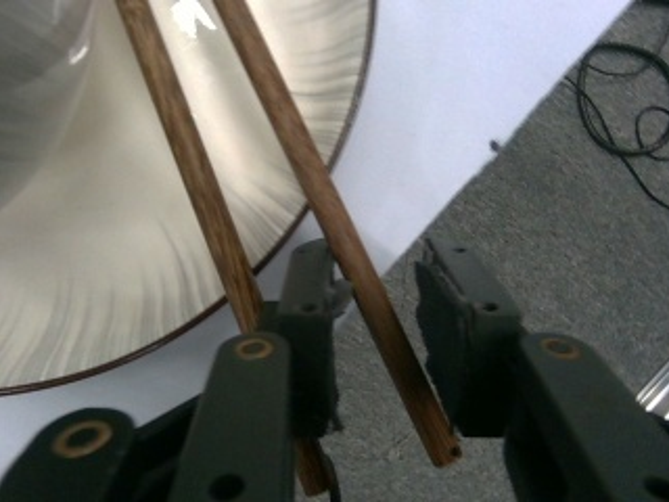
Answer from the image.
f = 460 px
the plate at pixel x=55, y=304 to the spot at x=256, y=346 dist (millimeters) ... 77
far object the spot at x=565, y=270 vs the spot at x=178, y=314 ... spot at x=565, y=270
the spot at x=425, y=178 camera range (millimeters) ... 139
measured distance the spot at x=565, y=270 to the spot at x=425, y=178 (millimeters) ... 831
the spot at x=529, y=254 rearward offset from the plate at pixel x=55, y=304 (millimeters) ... 731
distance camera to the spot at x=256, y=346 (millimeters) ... 73
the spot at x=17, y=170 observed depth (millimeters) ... 83
